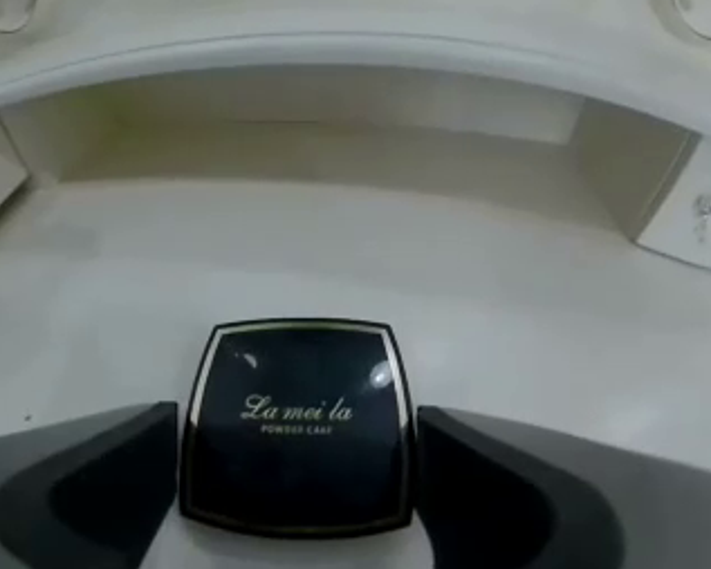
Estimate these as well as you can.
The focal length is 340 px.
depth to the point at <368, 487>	10.7 cm
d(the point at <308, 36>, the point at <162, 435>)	13.8 cm
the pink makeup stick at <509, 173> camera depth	Not found
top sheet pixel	Not in frame
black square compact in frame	True
